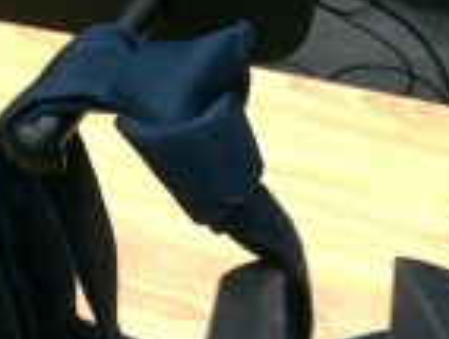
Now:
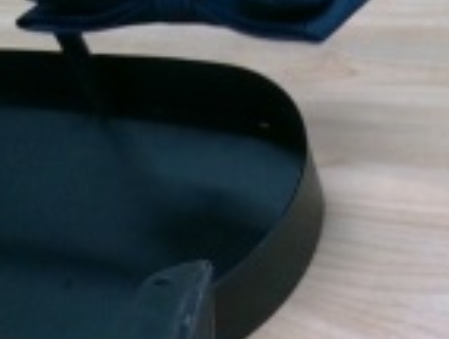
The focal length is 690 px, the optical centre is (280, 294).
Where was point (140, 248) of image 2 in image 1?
out of view
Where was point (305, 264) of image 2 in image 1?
out of view
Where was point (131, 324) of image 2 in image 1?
on the gripper
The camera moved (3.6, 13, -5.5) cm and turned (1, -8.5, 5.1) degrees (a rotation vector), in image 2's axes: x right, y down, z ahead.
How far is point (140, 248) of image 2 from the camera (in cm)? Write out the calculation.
In image 1: out of view, so can't triangulate
Estimated depth ~ 28.0 cm
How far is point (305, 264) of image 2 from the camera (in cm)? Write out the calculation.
In image 1: out of view, so can't triangulate
Estimated depth ~ 24.9 cm
